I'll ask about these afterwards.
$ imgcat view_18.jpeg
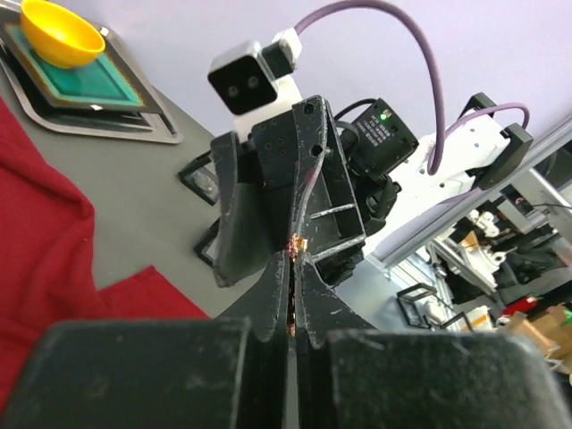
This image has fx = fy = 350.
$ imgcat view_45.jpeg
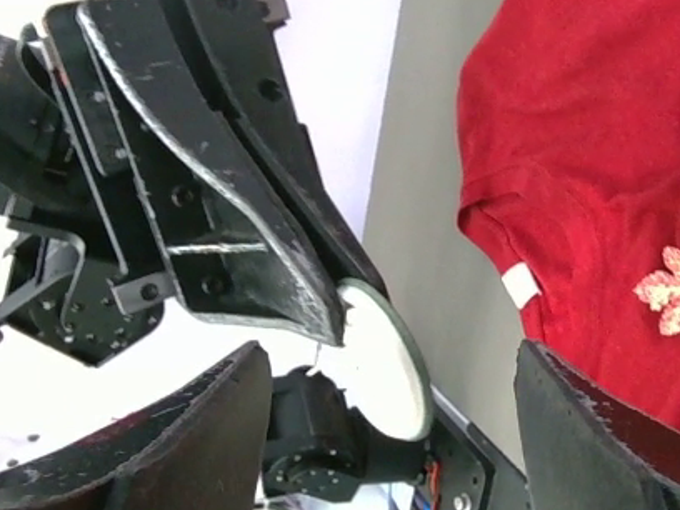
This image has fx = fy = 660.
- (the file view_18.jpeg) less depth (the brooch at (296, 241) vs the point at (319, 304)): The point at (319, 304).
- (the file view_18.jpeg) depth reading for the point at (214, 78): 0.256 metres.
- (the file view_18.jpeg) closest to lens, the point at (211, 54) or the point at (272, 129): The point at (272, 129).
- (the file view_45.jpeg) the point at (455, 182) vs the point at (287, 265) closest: The point at (287, 265).
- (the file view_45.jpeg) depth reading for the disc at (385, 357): 0.157 metres.
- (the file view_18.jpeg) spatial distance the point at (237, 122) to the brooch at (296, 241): 0.145 metres.
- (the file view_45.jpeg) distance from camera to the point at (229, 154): 0.183 metres.
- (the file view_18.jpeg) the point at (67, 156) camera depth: 0.464 metres.
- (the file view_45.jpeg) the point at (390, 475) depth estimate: 0.508 metres.
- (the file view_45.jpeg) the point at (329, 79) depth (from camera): 0.744 metres.
